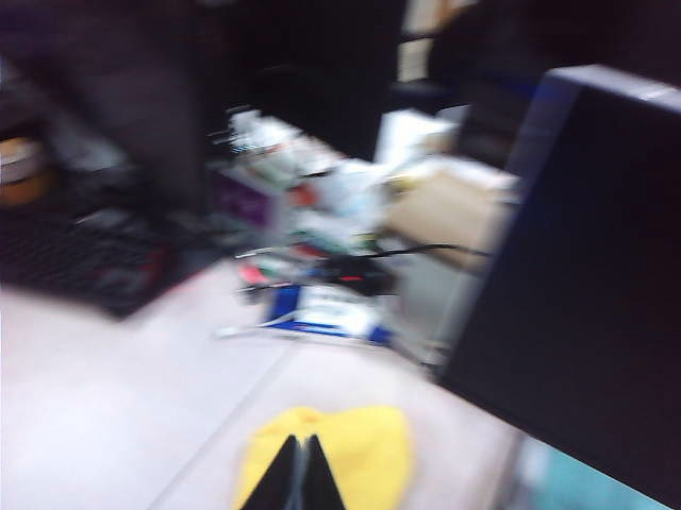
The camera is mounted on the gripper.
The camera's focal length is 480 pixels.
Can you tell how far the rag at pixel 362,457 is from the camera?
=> 57.5 cm
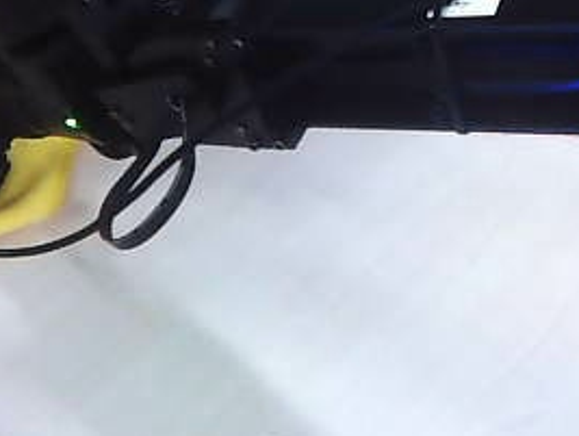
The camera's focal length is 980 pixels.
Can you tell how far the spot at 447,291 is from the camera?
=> 57.3 cm
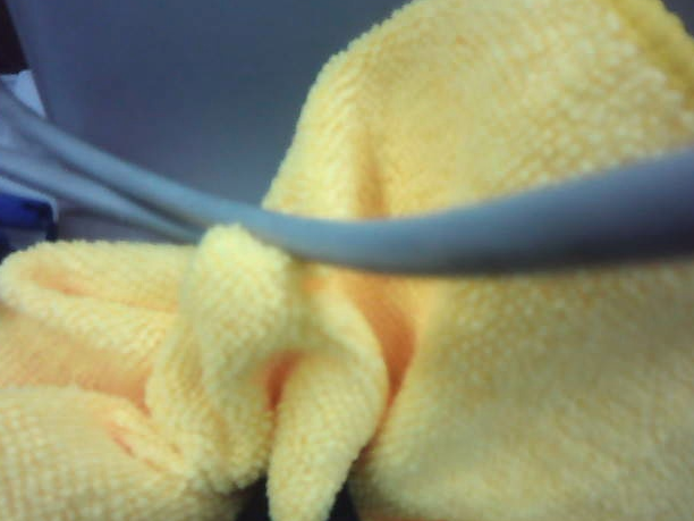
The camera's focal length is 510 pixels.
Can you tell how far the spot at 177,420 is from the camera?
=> 8.9 cm
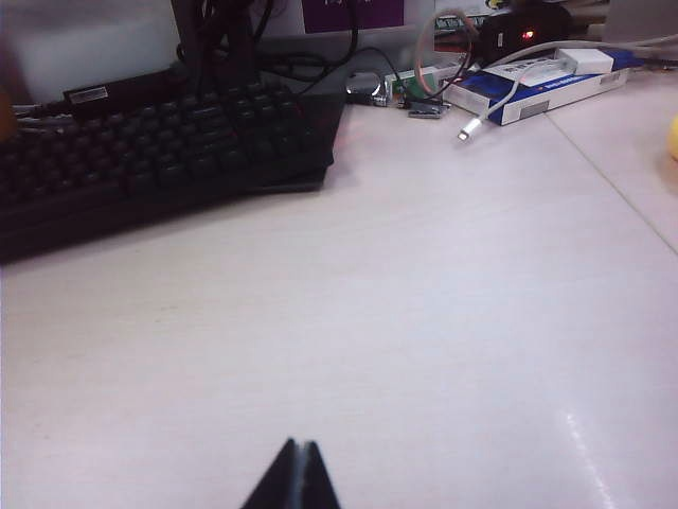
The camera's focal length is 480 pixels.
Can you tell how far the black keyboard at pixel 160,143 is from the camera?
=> 40.7 cm
